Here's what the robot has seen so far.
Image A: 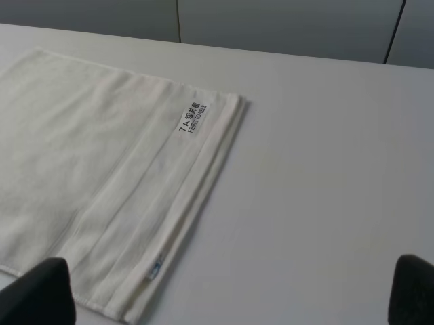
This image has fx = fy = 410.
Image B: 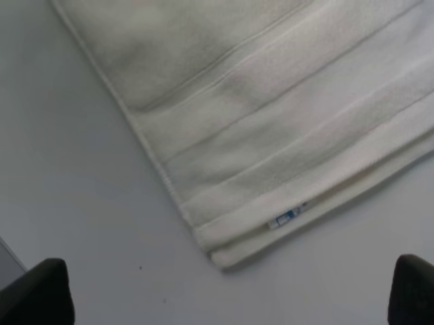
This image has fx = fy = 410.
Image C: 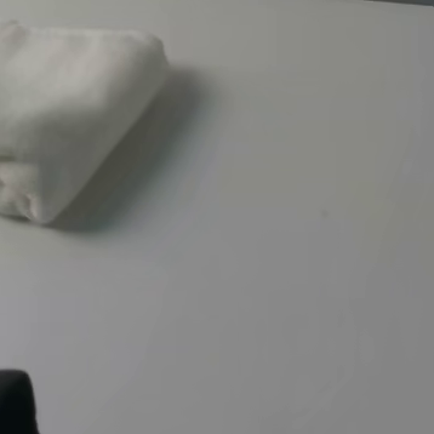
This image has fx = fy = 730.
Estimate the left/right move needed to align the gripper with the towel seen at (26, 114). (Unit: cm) 17.5cm to the left.
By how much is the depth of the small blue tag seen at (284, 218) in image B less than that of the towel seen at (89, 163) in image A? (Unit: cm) 23.8cm.
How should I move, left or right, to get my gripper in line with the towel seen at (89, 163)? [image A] Left.
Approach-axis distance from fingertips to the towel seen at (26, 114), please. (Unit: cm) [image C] Around 35.6cm.
